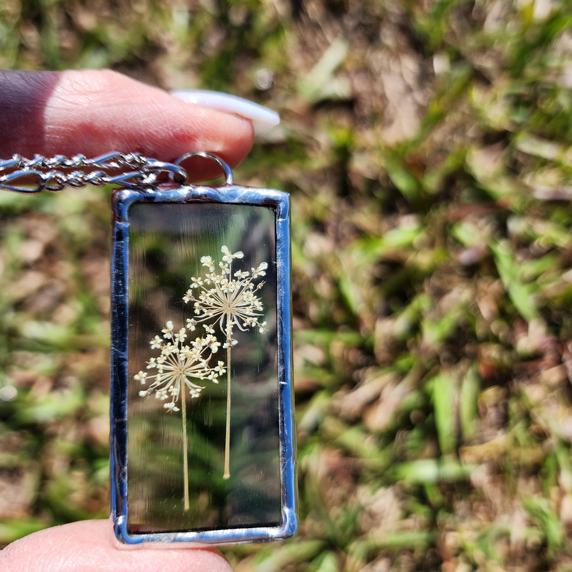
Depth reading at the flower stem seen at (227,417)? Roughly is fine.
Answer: 5 in
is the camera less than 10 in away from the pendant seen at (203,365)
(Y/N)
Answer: Y
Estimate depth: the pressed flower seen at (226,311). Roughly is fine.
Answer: 5 in
